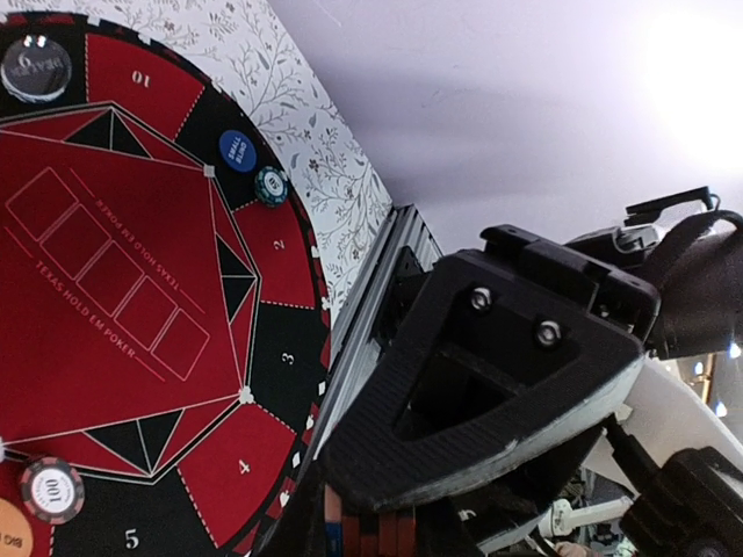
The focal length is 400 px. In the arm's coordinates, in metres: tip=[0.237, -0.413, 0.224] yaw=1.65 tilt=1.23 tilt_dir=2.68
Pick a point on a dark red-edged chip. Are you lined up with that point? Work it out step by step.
Dark red-edged chip: at (52, 492)
Where the gripper would land, going straight down: (369, 473)
Offset right in the image ≈ -0.034 m
Offset up in the image ≈ -0.035 m
Image right, in the arm's axes = (cos(yaw), sin(yaw)) = (cos(1.65), sin(1.65)) = (-0.079, 0.997)
Image up, in the arm's axes = (-sin(yaw), cos(yaw)) = (-0.997, -0.079)
Move = offset right × image right + offset up × image up = -0.034 × (-0.079, 0.997) + (-0.035) × (-0.997, -0.079) = (0.038, -0.031) m
Goal = tip + move = (0.237, -0.413) + (0.038, -0.031) = (0.275, -0.444) m
Length of the move = √(0.038² + (-0.031)²) = 0.049 m
Lined up (within 0.02 m)? 0.049 ≥ 0.02, so no
